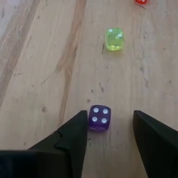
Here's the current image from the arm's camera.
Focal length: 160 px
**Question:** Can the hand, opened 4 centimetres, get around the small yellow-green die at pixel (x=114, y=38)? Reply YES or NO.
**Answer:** YES

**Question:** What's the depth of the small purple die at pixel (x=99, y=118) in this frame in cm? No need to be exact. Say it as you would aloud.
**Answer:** ten centimetres

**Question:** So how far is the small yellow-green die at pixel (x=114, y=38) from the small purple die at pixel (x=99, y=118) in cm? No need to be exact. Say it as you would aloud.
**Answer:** seven centimetres

